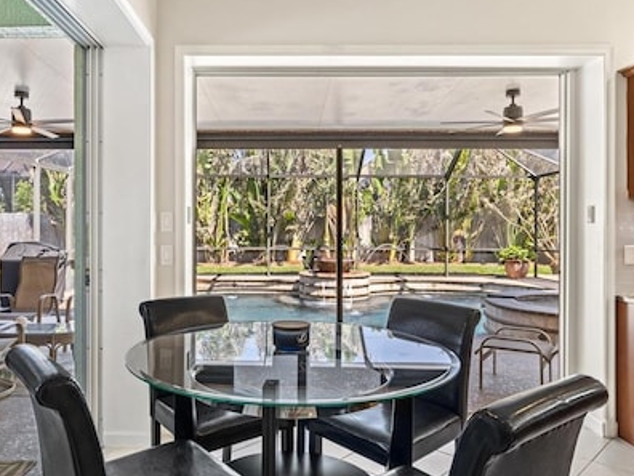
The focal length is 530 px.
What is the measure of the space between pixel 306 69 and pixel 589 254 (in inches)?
83.8

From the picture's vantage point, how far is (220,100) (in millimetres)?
4169

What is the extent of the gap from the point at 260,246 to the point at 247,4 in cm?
198

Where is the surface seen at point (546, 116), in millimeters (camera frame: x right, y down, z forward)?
(1934, -1037, 4624)

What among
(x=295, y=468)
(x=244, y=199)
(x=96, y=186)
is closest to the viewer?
(x=295, y=468)

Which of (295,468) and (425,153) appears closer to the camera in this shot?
(295,468)

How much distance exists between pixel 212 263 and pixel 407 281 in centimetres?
171

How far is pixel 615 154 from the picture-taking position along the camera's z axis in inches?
130

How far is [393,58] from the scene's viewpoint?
3.22 m

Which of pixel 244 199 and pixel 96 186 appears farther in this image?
pixel 244 199

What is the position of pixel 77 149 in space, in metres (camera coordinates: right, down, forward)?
(-1.39, -0.51, 2.94)

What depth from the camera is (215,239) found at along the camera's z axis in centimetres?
424

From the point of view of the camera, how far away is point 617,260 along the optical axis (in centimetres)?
331

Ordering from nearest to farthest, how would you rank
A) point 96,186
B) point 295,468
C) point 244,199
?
1. point 295,468
2. point 96,186
3. point 244,199

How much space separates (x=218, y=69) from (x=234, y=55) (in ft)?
0.90

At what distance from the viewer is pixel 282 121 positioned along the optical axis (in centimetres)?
456

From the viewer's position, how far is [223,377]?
172cm

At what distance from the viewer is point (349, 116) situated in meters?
4.48

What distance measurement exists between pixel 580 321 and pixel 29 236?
5.20 meters

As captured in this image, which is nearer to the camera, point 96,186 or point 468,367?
point 468,367

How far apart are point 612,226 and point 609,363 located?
0.81 metres

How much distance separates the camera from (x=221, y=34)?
3.11 metres

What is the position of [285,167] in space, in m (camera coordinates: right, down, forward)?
(-0.28, -0.62, 4.61)
